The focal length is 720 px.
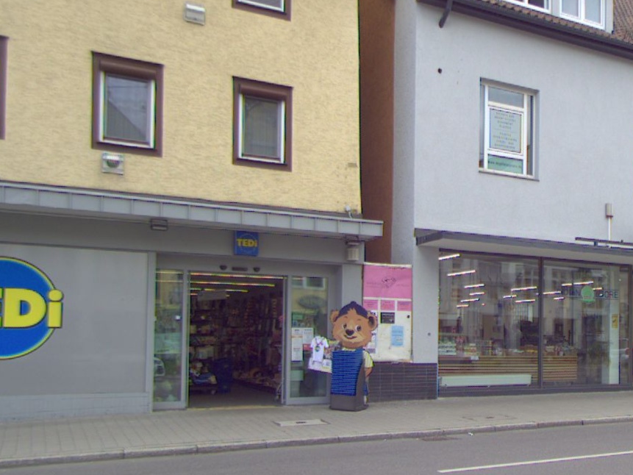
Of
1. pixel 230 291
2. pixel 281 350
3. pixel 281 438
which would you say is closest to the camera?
pixel 281 438

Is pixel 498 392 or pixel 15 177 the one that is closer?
pixel 15 177

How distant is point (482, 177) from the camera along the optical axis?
15.3 meters

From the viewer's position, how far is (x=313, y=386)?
46.1 feet

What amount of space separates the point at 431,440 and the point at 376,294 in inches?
206

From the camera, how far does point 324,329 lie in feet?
46.5

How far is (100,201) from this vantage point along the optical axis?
39.6ft

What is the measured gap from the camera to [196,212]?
492 inches

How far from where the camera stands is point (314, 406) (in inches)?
499

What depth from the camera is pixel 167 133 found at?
13427 millimetres

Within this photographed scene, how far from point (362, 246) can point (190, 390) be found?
4789 mm

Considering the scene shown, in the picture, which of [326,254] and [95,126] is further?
[326,254]

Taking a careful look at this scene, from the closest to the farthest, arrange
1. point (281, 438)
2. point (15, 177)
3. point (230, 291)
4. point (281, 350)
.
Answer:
point (281, 438), point (15, 177), point (281, 350), point (230, 291)

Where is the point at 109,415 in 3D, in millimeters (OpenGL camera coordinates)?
(-3111, -2662, -11855)

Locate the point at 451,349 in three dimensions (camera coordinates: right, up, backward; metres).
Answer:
(2.95, -2.36, -15.71)

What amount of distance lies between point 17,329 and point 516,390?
9175 mm

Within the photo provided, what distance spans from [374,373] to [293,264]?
8.34ft

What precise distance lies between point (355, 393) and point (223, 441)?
3.80 meters

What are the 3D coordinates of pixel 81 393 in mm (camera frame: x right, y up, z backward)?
(-3684, -2437, -12474)

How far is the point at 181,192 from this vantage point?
526 inches

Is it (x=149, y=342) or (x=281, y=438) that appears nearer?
(x=281, y=438)

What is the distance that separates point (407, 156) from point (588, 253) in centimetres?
489

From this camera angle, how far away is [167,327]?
13355mm
